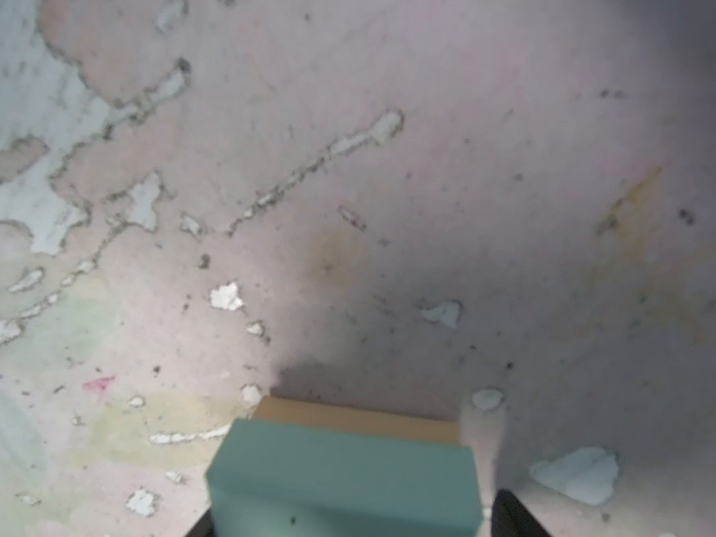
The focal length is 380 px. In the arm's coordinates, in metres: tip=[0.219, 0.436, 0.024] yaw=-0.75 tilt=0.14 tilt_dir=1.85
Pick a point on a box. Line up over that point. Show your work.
Box: pixel (348, 469)
Going straight down, the gripper lands at: (357, 509)
Error right in the picture ≈ -0.001 m
Error up in the picture ≈ 0.024 m
Picture right, in the arm's axes = (cos(yaw), sin(yaw)) = (cos(-0.75), sin(-0.75)) = (0.732, -0.682)
Picture up, in the arm's axes = (-sin(yaw), cos(yaw)) = (0.682, 0.732)
Move = error right × picture right + error up × picture up = -0.001 × (0.732, -0.682) + 0.024 × (0.682, 0.732) = (0.016, 0.018) m
Goal = tip + move = (0.219, 0.436) + (0.016, 0.018) = (0.235, 0.454) m
Distance to move = √(0.016² + 0.018²) = 0.024 m
Lined up before the move (within 0.02 m)? 0.024 ≥ 0.02, so no
